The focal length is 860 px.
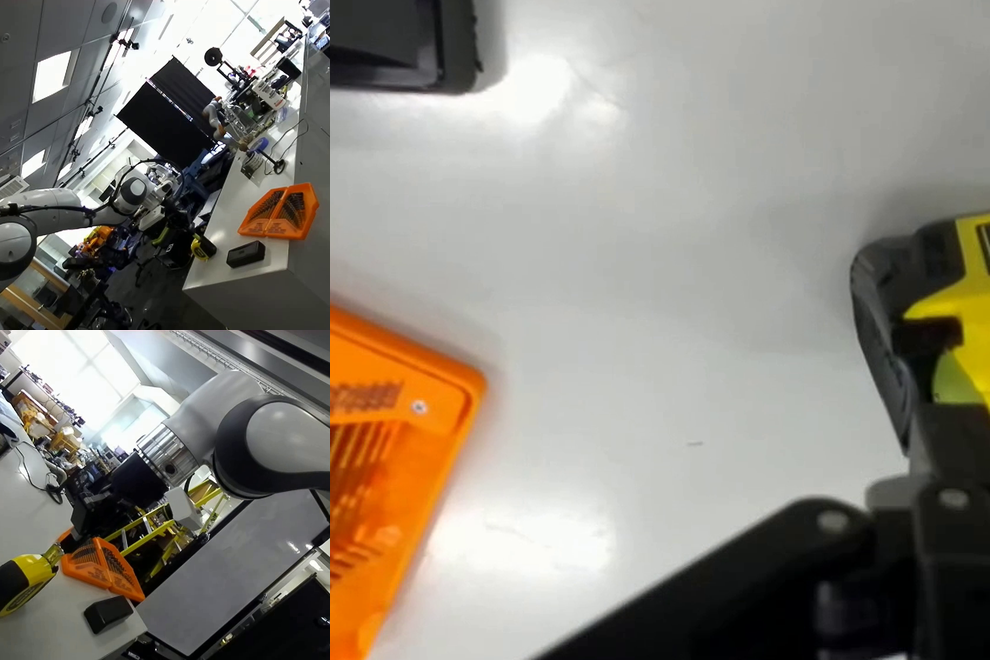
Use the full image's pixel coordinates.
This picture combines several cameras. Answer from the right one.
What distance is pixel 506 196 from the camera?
26.8 cm

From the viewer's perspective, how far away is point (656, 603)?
10.2cm

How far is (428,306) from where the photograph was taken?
0.282 meters

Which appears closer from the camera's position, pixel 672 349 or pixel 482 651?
pixel 672 349

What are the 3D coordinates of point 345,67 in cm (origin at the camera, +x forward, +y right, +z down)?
(23.5, -7.8, -6.6)

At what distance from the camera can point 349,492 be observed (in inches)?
11.54

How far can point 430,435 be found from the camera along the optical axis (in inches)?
11.14

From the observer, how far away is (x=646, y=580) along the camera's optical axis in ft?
1.010

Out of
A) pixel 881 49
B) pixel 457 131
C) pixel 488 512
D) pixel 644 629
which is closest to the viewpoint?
pixel 644 629

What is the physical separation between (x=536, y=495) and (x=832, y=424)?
103mm

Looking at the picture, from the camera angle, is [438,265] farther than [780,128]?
Yes

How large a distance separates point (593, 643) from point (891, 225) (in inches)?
7.53

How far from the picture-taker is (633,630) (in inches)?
3.86

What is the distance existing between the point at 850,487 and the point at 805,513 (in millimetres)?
177

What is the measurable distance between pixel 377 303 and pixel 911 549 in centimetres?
21.1

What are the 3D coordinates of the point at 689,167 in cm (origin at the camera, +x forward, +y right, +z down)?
(25.9, 0.9, -4.8)

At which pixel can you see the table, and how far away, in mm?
(691, 330), 276 mm

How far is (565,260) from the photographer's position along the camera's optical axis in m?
0.273
